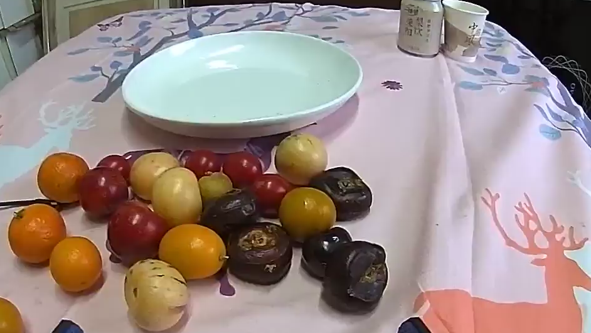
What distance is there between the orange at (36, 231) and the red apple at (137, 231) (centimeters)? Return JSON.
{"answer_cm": 8.0}
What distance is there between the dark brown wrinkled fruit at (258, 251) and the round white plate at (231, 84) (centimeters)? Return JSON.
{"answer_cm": 26.2}
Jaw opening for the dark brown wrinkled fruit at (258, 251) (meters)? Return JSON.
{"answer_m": 0.040}
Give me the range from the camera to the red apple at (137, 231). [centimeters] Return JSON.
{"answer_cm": 24.0}
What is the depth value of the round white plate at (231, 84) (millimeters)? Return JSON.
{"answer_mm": 430}
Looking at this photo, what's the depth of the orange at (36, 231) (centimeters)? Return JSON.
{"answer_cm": 24.7}
